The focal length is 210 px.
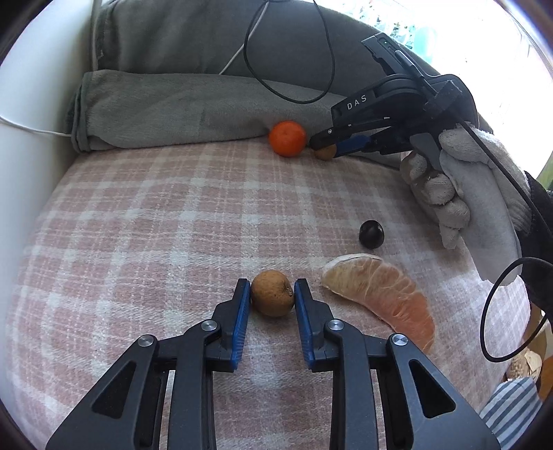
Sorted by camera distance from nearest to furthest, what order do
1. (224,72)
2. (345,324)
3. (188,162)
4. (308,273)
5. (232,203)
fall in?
1. (345,324)
2. (308,273)
3. (232,203)
4. (188,162)
5. (224,72)

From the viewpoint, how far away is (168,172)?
17.9cm

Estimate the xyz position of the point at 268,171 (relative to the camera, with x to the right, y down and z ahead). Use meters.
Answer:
(-0.004, -0.058, 0.206)

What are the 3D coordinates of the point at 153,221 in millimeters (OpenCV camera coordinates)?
(-90, -6, 144)

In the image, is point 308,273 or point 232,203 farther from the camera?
point 232,203

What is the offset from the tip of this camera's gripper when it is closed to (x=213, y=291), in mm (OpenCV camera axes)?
(-36, 3, -7)

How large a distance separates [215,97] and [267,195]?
0.135 m

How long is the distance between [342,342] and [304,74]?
291 mm

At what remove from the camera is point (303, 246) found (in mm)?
160

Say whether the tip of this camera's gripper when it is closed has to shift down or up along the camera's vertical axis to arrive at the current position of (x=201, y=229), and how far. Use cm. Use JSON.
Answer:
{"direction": "up", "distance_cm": 3.5}

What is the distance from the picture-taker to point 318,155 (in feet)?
0.777

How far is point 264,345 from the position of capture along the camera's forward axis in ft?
0.354

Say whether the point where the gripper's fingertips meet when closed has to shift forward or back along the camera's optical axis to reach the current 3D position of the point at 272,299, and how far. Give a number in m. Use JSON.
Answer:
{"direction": "back", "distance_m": 0.021}

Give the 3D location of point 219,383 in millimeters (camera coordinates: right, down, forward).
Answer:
(-27, 80, 88)

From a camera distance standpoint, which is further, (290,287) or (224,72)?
(224,72)

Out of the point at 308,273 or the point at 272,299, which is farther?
the point at 308,273

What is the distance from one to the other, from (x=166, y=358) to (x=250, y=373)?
53 millimetres

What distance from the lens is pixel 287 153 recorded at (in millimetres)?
222

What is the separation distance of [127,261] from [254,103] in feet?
0.658

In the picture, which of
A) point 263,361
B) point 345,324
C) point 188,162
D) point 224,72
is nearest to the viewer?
point 345,324

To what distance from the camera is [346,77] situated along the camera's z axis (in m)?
0.227

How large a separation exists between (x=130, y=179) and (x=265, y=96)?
16.9 cm

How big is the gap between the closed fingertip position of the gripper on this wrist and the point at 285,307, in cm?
2.3

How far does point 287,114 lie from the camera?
0.218m

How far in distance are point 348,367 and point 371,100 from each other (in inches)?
6.53

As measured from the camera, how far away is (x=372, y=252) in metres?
0.172

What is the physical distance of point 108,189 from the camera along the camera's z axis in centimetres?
15.2
